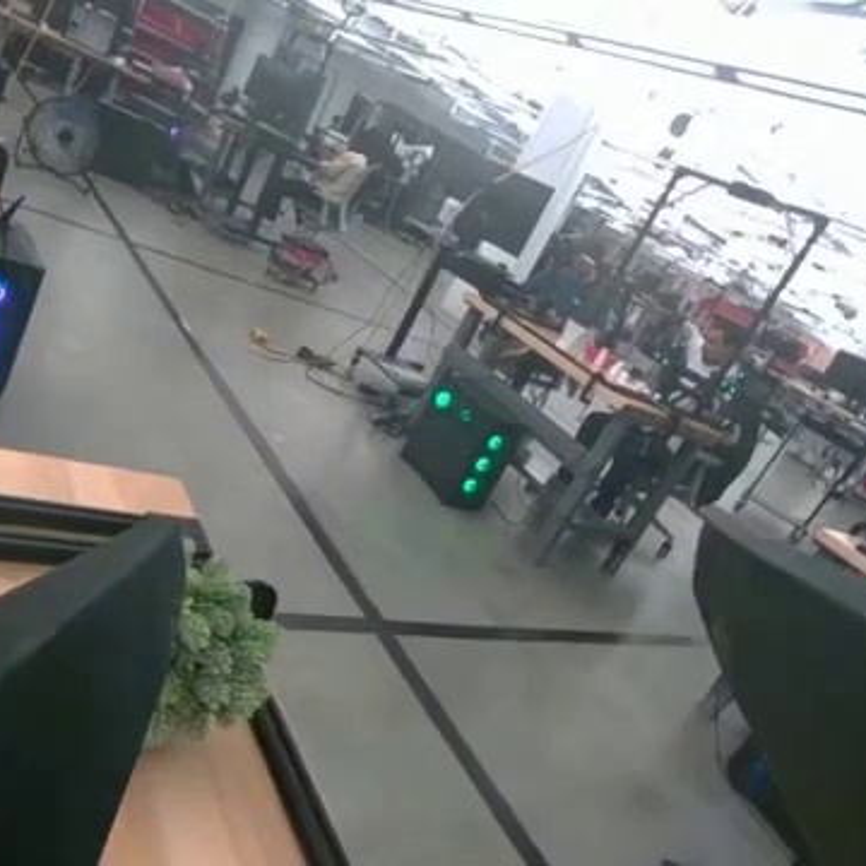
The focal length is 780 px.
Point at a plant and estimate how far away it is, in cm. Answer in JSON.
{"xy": [215, 684], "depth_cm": 51.1}
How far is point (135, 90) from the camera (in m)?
4.76
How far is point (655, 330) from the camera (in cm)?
358.4
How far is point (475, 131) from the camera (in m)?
4.77
